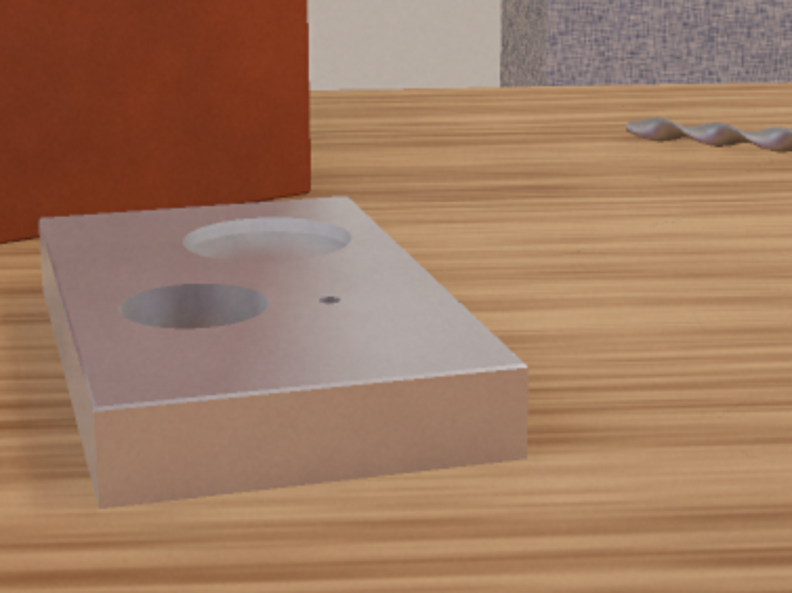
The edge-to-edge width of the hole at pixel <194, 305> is 1.0 inches.
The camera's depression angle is 17 degrees.
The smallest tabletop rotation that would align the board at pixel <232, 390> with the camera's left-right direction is 74 degrees.
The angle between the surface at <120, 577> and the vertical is 90 degrees.
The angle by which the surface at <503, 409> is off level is 90 degrees.
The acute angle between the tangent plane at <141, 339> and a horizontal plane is 0 degrees.
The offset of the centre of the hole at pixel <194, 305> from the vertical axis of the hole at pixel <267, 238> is 1.8 inches.
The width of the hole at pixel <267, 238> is 1.3 inches.
